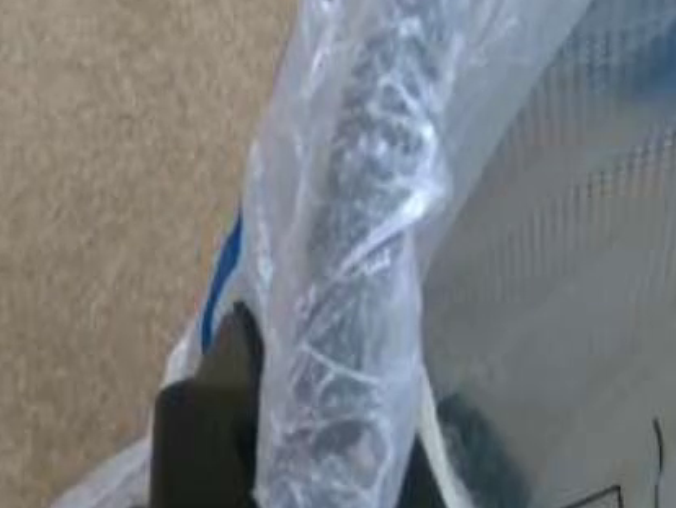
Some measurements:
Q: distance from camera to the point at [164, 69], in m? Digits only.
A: 0.444
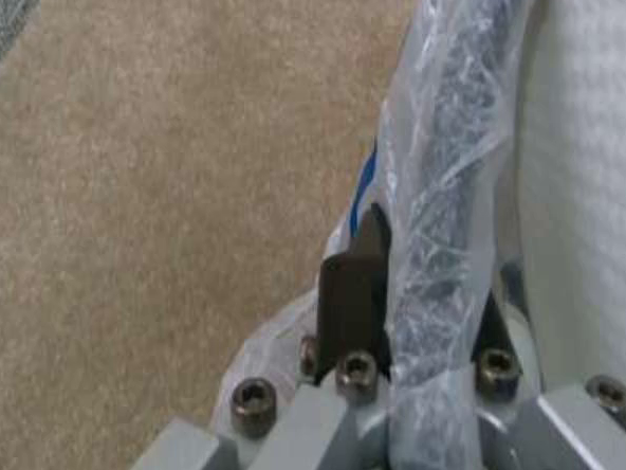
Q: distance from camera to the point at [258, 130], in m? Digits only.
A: 0.396
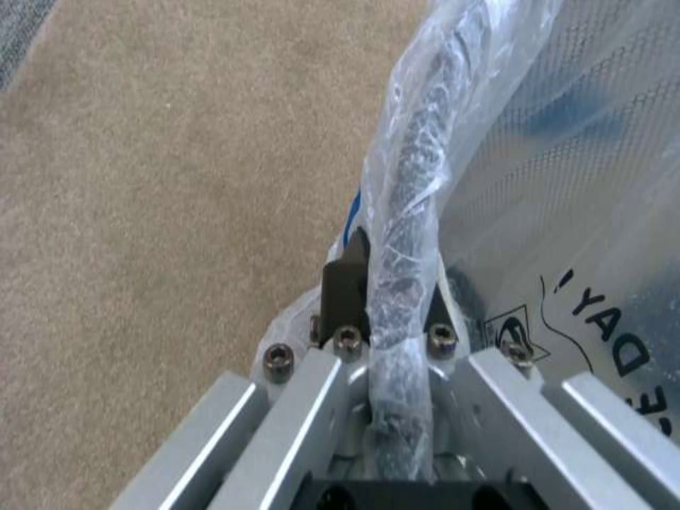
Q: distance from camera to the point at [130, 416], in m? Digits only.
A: 0.291
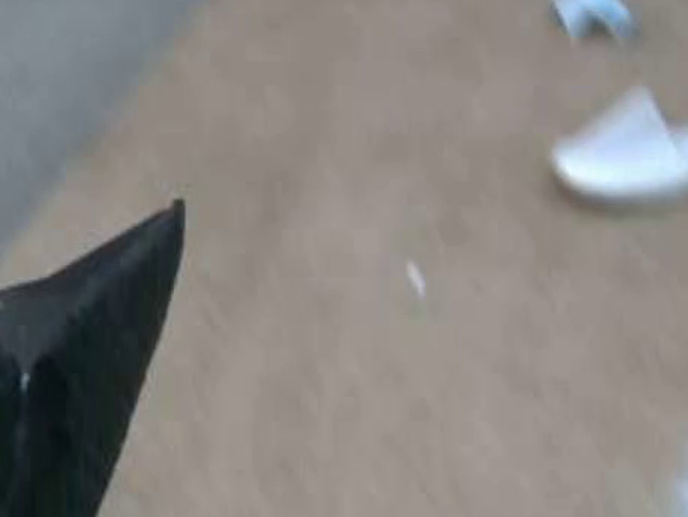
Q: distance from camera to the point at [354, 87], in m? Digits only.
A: 1.023
